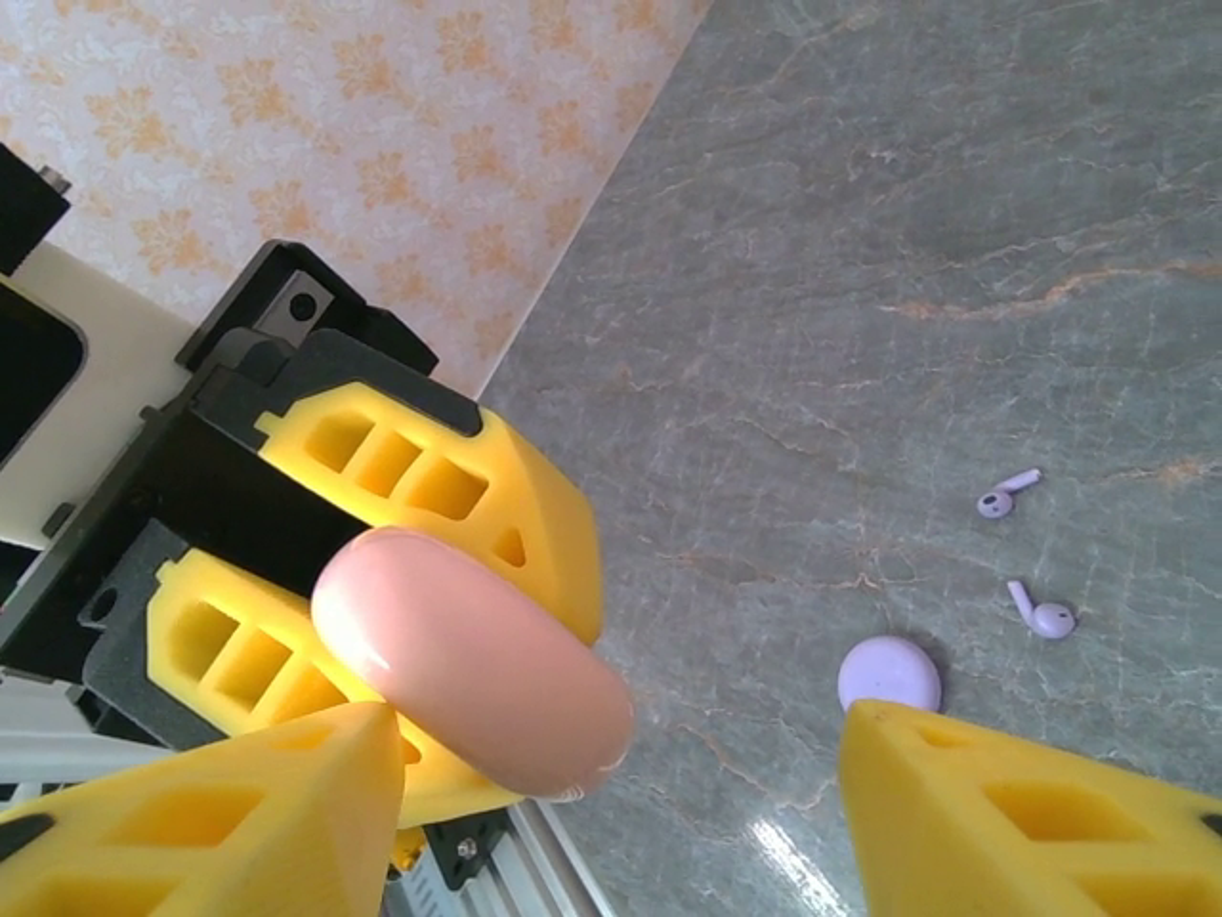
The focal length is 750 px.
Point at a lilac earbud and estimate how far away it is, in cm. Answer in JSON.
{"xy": [1051, 619], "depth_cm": 32.8}
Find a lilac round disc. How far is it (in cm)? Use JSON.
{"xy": [884, 667], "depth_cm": 36.3}
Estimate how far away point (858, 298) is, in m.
0.472
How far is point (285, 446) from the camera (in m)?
0.125
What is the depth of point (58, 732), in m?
0.654
